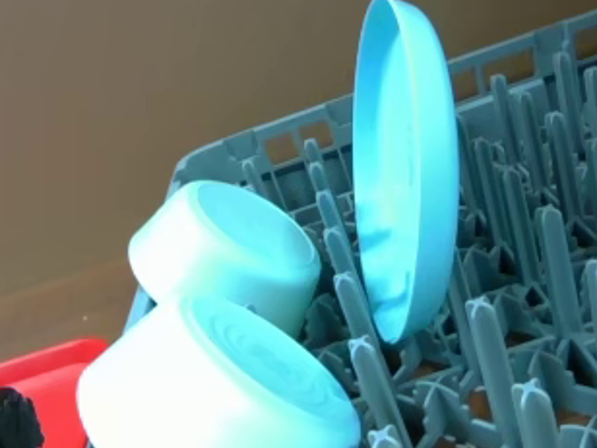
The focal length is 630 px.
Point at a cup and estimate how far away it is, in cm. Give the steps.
Position in the image: (221, 247)
Edge pixels: (140, 230), (319, 275)
Size in pixels = √((319 - 140)² + (275 - 230)²) = 185 px
Real size ≈ 10.7 cm
Depth = focal length · real size / size in pixels = 630 · 10.7 / 185 = 36.4 cm
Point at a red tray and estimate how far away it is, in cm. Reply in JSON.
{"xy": [45, 373], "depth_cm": 49.1}
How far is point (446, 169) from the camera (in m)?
0.261
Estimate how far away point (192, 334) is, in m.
0.231
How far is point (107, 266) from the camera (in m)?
0.643
